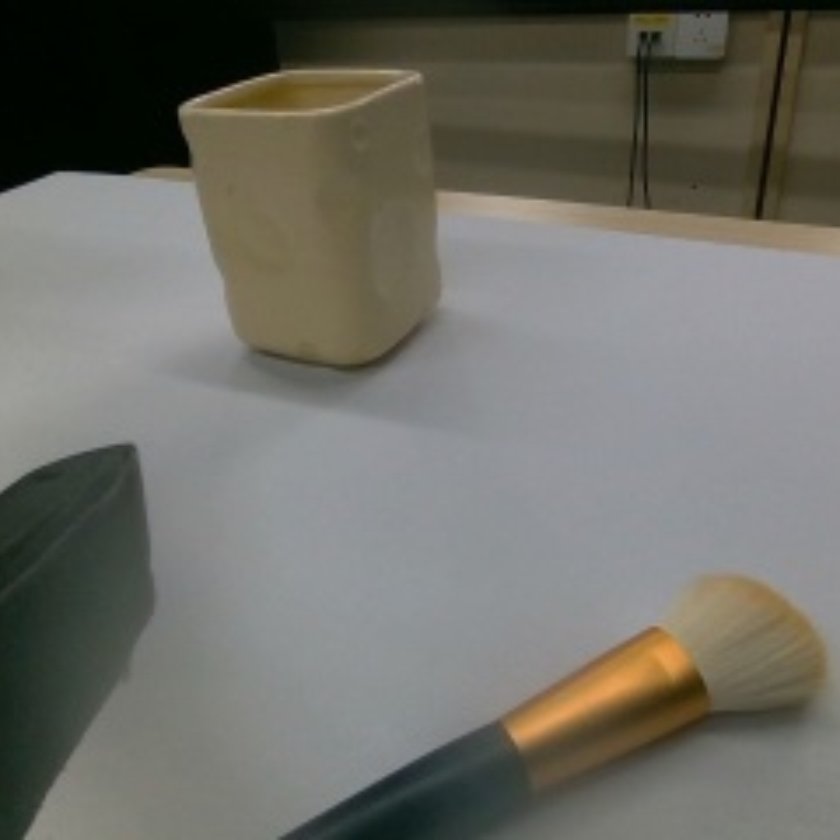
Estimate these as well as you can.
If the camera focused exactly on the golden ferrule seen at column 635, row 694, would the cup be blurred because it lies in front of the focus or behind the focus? behind the focus
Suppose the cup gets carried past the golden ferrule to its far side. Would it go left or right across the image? right
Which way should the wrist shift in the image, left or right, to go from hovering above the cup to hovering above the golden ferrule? right
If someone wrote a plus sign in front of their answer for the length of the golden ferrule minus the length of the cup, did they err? yes
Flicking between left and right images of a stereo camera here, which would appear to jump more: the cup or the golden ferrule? the golden ferrule
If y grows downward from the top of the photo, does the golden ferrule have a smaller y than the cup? no
